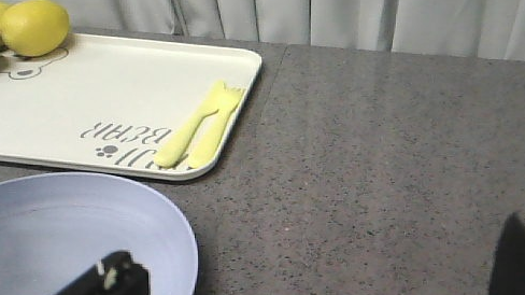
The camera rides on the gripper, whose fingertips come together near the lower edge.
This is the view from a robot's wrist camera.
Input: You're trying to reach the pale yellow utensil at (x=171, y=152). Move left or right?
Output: left
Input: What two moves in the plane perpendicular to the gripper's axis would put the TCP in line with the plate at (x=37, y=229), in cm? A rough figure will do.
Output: left 21 / down 14
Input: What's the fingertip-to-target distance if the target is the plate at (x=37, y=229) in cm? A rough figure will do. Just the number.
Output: 37
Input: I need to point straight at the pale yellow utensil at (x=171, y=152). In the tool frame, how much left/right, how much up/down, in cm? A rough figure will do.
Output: left 13 / down 12
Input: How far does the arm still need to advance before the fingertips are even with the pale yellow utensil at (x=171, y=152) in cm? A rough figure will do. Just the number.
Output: 36
